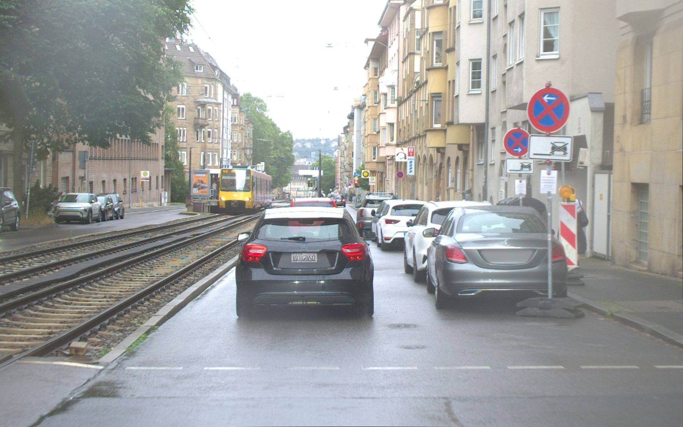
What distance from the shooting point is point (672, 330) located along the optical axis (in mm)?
13474

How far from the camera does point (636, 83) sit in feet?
83.2

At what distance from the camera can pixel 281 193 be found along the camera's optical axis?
14.8m

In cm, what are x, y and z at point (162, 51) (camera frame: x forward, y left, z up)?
(5165, 749, 666)

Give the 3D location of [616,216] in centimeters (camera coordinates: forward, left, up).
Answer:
(2783, -634, -17)

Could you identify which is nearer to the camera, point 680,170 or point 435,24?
point 680,170

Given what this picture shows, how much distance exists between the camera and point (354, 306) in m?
14.8

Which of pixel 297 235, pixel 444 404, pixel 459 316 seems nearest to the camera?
pixel 444 404

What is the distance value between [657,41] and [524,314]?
10.4 m

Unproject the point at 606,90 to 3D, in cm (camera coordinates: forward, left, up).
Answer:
(3134, -688, 304)

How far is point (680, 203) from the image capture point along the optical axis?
21.9 m

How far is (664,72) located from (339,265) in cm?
1070

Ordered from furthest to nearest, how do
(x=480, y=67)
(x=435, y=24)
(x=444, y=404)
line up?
(x=435, y=24) > (x=480, y=67) > (x=444, y=404)

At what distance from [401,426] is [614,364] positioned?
3.73 m

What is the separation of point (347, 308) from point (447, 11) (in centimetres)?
4975

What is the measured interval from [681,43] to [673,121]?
143cm

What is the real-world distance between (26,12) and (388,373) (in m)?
26.8

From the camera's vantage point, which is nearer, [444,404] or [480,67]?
[444,404]

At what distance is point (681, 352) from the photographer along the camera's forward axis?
12.2 metres

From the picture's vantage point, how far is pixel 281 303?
14.8 meters

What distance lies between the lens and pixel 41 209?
5236cm

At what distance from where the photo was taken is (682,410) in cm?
895

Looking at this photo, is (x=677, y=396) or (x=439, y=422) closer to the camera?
(x=439, y=422)
